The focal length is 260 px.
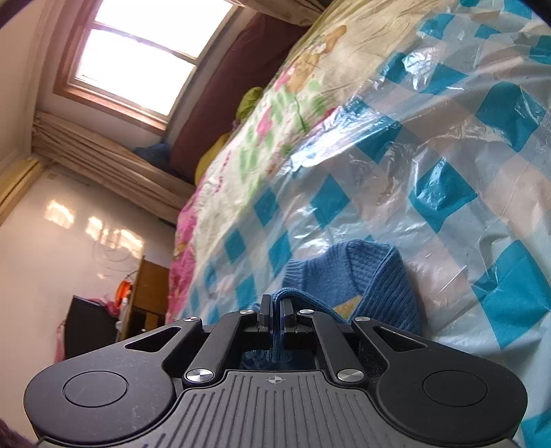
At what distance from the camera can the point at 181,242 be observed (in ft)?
3.369

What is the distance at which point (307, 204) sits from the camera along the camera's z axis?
0.363 m

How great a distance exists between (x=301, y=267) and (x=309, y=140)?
228 mm

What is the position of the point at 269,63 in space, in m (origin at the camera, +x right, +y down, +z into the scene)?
(-0.051, -1.273, 1.568)

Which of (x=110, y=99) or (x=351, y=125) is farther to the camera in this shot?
(x=110, y=99)

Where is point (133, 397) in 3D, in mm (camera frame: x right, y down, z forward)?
(-34, 37, 45)

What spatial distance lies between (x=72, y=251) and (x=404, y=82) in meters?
2.382

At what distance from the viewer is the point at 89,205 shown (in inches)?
78.62

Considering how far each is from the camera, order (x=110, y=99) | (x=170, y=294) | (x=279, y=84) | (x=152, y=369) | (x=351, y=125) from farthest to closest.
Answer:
(x=110, y=99)
(x=170, y=294)
(x=279, y=84)
(x=351, y=125)
(x=152, y=369)

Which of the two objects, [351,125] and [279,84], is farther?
[279,84]

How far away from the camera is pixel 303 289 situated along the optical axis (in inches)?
11.23

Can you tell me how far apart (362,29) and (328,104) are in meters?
0.261

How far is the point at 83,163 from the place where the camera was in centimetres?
194.6

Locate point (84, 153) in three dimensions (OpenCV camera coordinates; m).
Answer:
(-1.863, -0.821, 1.881)

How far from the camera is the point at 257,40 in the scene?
57.38 inches

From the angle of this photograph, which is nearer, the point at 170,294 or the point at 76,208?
the point at 170,294

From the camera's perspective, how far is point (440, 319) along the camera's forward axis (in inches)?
6.17

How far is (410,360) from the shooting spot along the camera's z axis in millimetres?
60

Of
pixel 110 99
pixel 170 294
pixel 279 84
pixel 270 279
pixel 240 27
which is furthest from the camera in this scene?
pixel 110 99

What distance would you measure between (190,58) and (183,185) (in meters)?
1.183

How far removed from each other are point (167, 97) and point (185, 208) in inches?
57.20

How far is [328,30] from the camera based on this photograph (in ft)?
1.960

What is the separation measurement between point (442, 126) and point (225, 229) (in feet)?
1.548
